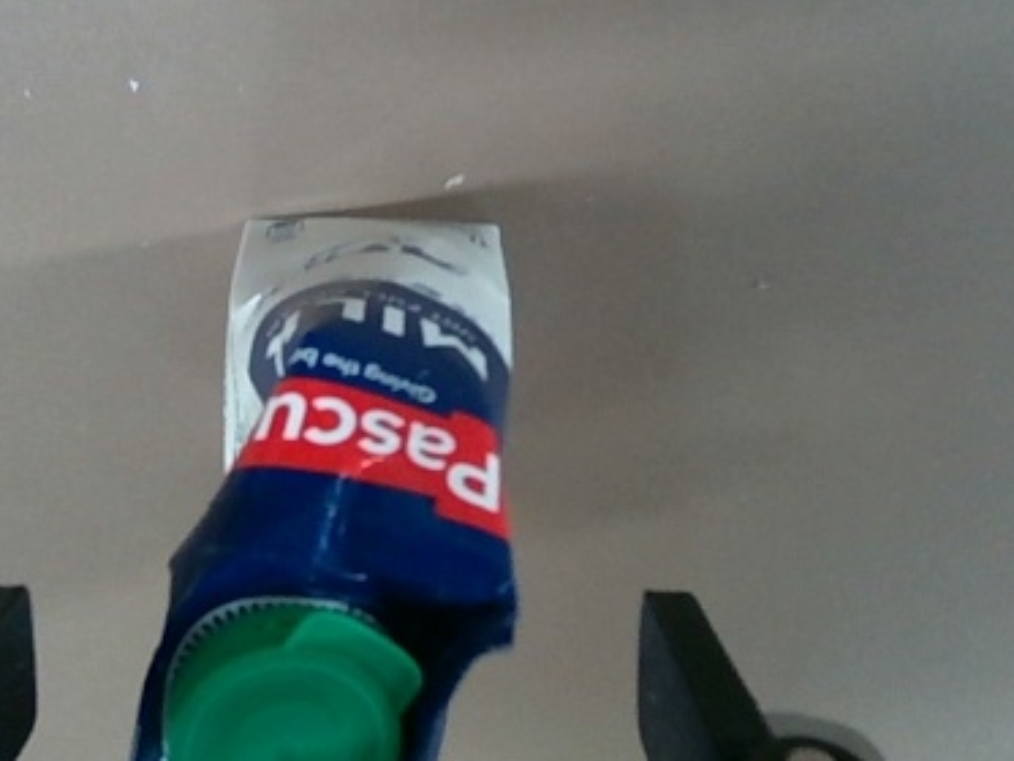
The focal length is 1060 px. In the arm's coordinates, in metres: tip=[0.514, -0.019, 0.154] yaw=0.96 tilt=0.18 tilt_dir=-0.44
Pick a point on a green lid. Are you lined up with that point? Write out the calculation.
Green lid: at (289, 699)
Where the gripper would land: (336, 654)
Gap right in the image ≈ -0.004 m
Gap up in the image ≈ 0.014 m, ignoring height (the point only appears below the landing spot because of the viewpoint)
Image right, in the arm's axes = (cos(yaw), sin(yaw)) = (cos(0.96), sin(0.96)) = (0.574, 0.819)
Image up, in the arm's axes = (-sin(yaw), cos(yaw)) = (-0.819, 0.574)
Move = gap right × image right + gap up × image up = -0.004 × (0.574, 0.819) + 0.014 × (-0.819, 0.574) = (-0.014, 0.005) m
Goal = tip + move = (0.514, -0.019) + (-0.014, 0.005) = (0.500, -0.014) m
Length of the move = √((-0.014)² + 0.005²) = 0.015 m
Lined up (within 0.02 m)? 0.015 < 0.02, so yes
